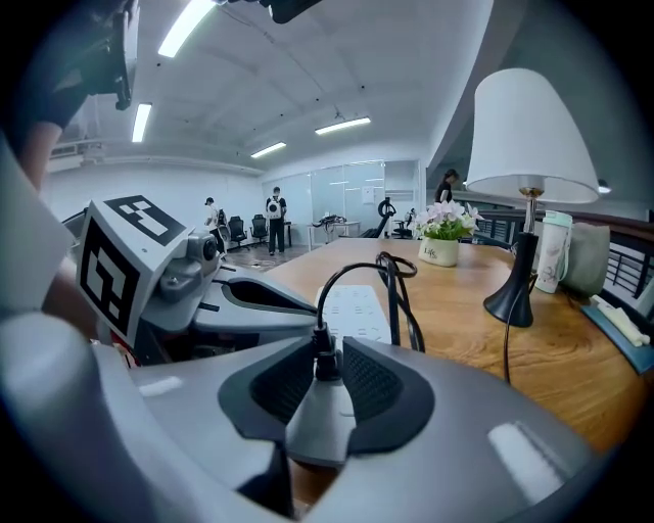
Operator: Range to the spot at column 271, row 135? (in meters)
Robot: 3.656
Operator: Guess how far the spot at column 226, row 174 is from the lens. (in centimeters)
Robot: 402.2
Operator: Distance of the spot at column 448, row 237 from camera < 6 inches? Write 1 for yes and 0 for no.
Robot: 0
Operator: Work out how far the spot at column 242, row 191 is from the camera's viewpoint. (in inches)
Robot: 181.9
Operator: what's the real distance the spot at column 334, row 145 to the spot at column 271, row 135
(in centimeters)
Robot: 191.4
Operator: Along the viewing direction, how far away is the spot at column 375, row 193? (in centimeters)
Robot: 381.2
